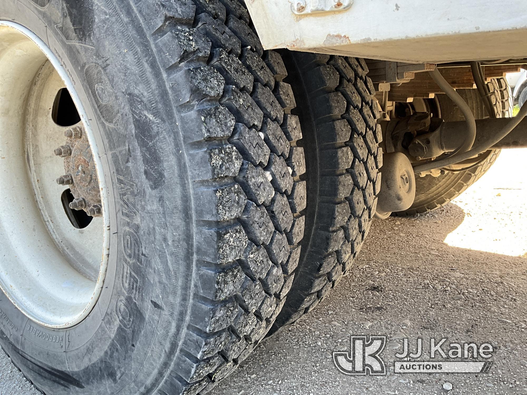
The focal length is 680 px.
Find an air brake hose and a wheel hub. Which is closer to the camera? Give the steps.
Air brake hose: at (462, 109), depth ~ 199.3 cm
Wheel hub: at (80, 171), depth ~ 171.2 cm
Compare the depths: 171.2 < 199.3
Answer: wheel hub
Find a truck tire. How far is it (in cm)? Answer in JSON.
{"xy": [332, 172], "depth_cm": 172.7}
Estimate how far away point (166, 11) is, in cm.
134.0
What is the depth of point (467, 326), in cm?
200.2
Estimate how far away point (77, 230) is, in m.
1.910
